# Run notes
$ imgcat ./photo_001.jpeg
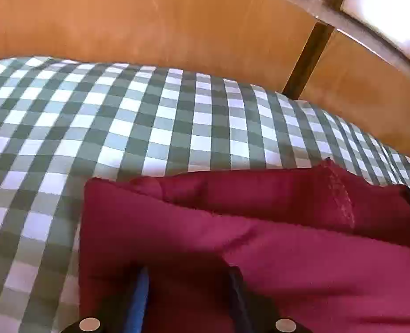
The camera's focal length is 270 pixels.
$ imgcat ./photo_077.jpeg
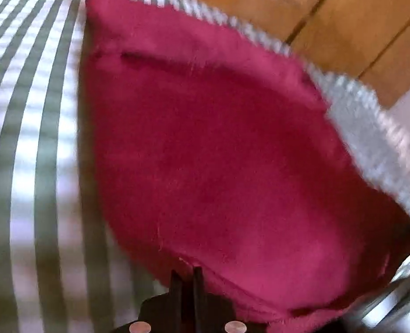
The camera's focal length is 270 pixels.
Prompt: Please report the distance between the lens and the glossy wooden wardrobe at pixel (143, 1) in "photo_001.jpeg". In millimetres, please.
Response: about 230 mm

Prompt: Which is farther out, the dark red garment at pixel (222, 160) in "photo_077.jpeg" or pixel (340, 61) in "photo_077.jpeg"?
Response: pixel (340, 61) in "photo_077.jpeg"

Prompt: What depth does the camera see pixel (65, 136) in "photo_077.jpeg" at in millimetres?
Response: about 179 mm

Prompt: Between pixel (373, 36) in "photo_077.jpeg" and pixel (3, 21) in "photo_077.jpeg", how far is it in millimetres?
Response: about 959 mm

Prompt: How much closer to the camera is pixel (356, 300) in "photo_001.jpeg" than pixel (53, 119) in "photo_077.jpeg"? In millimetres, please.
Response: 69 mm

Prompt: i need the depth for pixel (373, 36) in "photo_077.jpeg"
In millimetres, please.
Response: about 704 mm

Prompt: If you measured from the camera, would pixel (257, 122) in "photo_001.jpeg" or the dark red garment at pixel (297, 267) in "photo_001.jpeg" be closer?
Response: the dark red garment at pixel (297, 267) in "photo_001.jpeg"

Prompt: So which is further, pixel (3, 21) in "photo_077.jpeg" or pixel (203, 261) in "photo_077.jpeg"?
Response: pixel (3, 21) in "photo_077.jpeg"

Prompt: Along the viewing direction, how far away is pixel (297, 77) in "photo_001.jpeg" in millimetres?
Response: about 276 mm

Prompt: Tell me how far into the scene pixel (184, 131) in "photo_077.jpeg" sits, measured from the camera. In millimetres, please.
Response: about 204 mm

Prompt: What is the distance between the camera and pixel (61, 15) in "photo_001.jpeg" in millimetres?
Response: about 227 mm

